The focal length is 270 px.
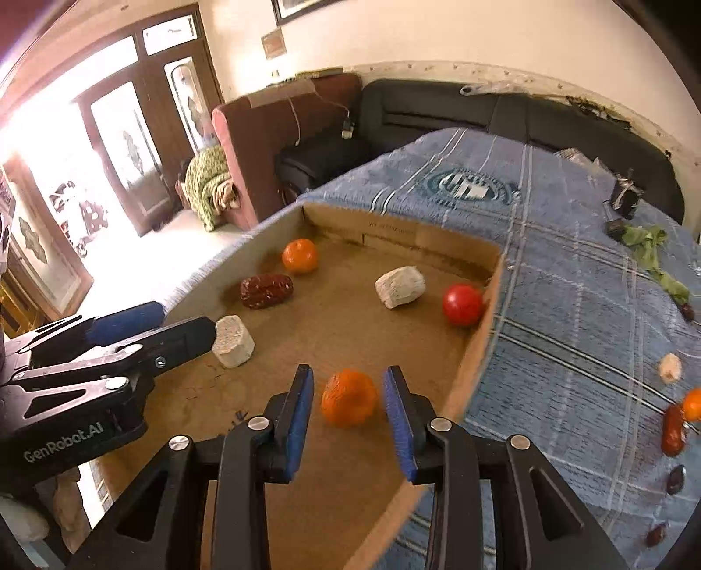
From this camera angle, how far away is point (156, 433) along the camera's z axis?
0.146 metres

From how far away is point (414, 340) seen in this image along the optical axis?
179 millimetres

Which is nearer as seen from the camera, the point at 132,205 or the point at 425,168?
the point at 425,168

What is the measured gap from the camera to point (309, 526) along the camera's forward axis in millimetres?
105

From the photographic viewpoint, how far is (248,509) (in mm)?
42

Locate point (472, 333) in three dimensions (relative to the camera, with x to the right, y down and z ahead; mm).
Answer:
(88, 21, 173)

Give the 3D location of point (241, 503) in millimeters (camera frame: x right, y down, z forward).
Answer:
(-23, 44, 44)

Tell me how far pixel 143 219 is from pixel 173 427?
10.622 feet

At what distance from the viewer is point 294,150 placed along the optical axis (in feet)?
4.157

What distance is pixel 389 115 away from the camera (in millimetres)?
1218

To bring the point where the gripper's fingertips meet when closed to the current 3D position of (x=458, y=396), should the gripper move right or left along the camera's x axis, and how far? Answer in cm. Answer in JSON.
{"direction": "right", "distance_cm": 5.9}

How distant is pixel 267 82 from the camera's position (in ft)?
6.109

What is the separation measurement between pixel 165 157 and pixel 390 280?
3285mm

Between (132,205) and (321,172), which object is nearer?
(321,172)

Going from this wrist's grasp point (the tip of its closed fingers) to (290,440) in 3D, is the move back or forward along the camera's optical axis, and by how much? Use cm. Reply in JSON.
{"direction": "back", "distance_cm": 5.9}

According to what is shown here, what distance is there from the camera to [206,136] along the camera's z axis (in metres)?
2.440

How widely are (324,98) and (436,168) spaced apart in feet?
4.353

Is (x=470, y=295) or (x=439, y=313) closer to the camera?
(x=470, y=295)

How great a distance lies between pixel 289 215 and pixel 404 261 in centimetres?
12.4

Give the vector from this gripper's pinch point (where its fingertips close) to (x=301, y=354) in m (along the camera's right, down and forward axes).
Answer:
(-0.032, 0.000, 0.053)

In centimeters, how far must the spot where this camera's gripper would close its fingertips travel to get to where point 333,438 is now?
4.3

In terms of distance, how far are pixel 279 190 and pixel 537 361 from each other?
1548mm

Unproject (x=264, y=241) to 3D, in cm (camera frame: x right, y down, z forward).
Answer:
(-7.8, -5.8, 24.5)

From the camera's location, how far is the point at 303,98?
3.829 feet

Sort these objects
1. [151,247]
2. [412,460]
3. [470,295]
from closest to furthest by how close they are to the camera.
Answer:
1. [412,460]
2. [470,295]
3. [151,247]

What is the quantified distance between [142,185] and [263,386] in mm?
3257

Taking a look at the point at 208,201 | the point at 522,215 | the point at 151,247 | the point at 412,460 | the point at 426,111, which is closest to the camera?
the point at 412,460
